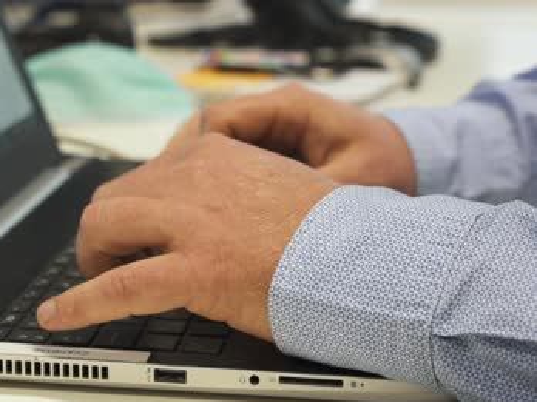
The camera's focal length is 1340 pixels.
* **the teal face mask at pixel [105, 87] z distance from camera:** 1042 mm
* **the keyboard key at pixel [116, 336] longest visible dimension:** 20 mm
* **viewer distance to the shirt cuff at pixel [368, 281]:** 553 mm
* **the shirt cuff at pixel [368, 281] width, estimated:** 86 mm
